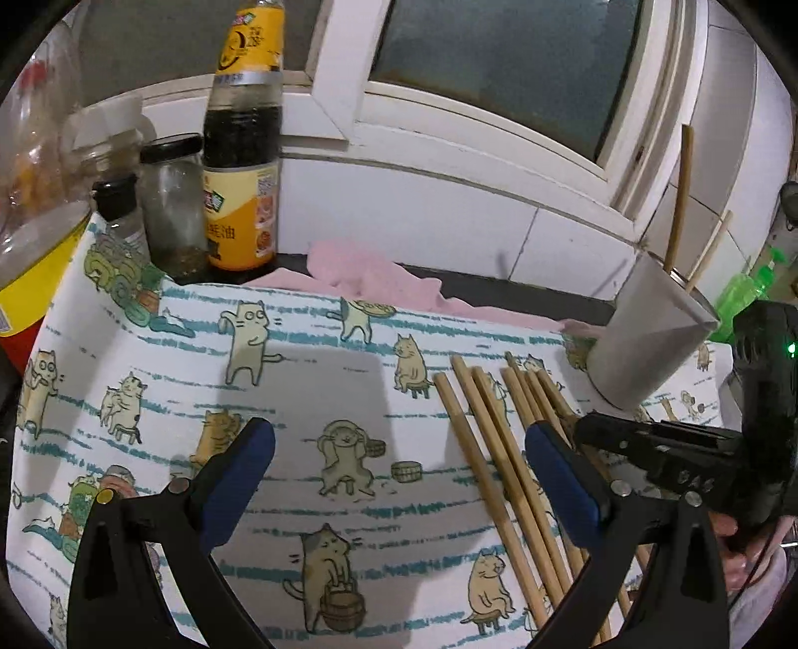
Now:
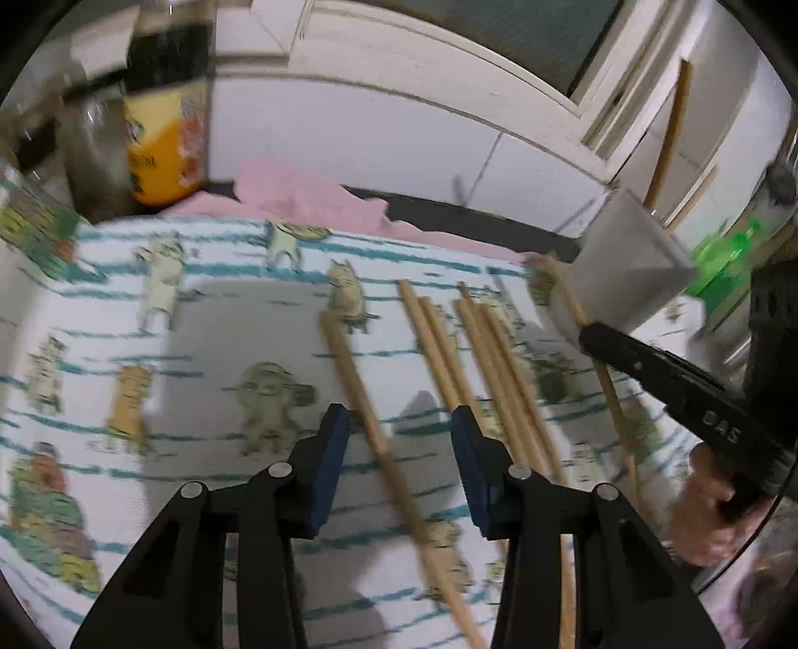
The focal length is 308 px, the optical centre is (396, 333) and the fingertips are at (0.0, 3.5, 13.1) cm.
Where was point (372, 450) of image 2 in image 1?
[431, 495]
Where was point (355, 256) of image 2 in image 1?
[417, 331]
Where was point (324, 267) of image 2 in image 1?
[392, 341]
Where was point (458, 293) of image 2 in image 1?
[505, 362]
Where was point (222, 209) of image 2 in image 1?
[298, 284]
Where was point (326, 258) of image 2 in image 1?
[393, 333]
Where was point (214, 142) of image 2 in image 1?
[282, 216]
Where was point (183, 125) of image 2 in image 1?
[260, 202]
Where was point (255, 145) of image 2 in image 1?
[319, 221]
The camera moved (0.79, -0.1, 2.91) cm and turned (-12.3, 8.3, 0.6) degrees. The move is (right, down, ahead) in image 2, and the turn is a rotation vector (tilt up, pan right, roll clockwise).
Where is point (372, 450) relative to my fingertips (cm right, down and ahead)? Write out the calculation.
Same point in image 1: (431, 495)
Lens distortion: too large to triangulate
Estimated depth ≈ 12.9 cm
Right of the camera ≈ -1.1 cm
Down from the camera ≈ 5.2 cm
Offset = (right, down, depth) - fingertips = (-1.1, 5.2, 12.9) - (0.0, 3.5, 13.1) = (-1.1, 1.7, -0.2) cm
Between the fingers? maybe
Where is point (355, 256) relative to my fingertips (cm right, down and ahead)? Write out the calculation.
Same point in image 1: (417, 331)
Lens distortion: too large to triangulate
Estimated depth ≈ 18.1 cm
Right of the camera ≈ -2.5 cm
Down from the camera ≈ -4.7 cm
Offset = (right, down, depth) - fingertips = (-2.5, -4.7, 18.1) - (0.0, 3.5, 13.1) = (-2.5, -8.2, 5.0) cm
Between the fingers? no
